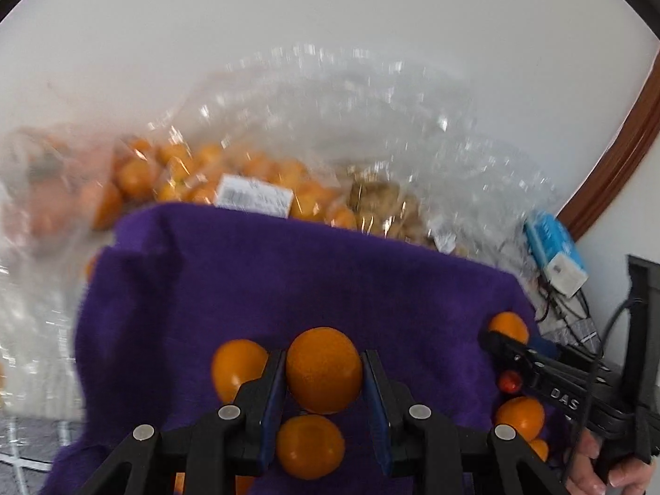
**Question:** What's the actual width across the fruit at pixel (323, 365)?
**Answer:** 3 cm

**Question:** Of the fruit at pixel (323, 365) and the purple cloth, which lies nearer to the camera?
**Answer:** The fruit

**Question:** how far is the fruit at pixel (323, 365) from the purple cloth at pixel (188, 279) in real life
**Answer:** 11 cm

